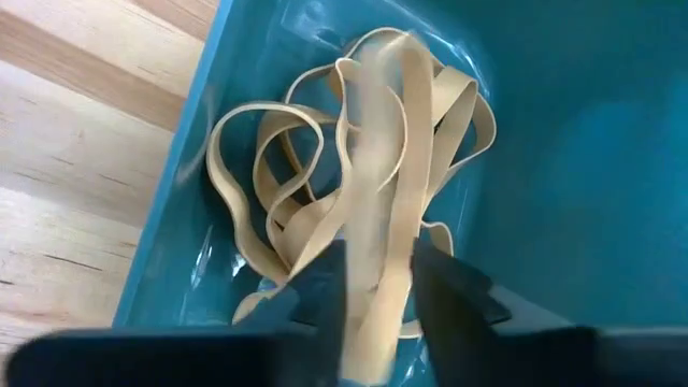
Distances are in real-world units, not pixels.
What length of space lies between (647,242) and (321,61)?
0.562ft

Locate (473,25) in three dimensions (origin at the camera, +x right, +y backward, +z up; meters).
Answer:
(0.073, -0.205, 0.100)

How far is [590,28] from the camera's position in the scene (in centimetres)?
17.6

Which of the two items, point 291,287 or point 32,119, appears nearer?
point 291,287

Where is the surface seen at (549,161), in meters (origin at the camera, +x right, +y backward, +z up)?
(0.113, -0.195, 0.018)

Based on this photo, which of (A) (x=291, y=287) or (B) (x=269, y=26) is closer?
(A) (x=291, y=287)

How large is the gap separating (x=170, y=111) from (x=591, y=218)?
0.671 feet

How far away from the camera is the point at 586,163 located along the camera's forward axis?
179mm

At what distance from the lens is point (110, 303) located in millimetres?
146

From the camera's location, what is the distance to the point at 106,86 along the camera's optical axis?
14.4cm

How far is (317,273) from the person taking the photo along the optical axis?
78 millimetres

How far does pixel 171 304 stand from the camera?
5.79 inches

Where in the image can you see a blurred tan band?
[383, 184]

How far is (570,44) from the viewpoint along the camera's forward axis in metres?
0.186

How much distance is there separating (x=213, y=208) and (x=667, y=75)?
216mm

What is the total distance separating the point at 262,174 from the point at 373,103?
0.060 meters

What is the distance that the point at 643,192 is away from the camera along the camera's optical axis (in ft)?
0.508

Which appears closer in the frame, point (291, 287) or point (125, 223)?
point (291, 287)
